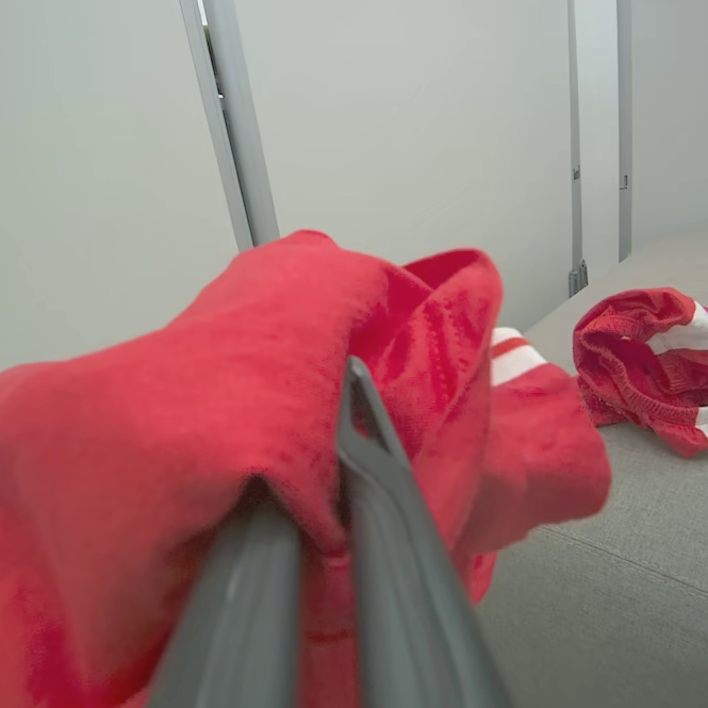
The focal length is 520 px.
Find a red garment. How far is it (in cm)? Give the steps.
Location: (665, 362)
Edge pixels: (643, 426), (689, 298)
Size in pixels = sqrt((689 - 643)^2 + (426 - 298)^2) = 136 px
True size: about 11.8 cm
Distance from the camera = focal length * true size / size in pixels = 520 * 11.8 / 136 = 45.1 cm
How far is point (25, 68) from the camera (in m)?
0.513
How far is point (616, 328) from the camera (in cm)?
46.0
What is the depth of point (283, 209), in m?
0.770
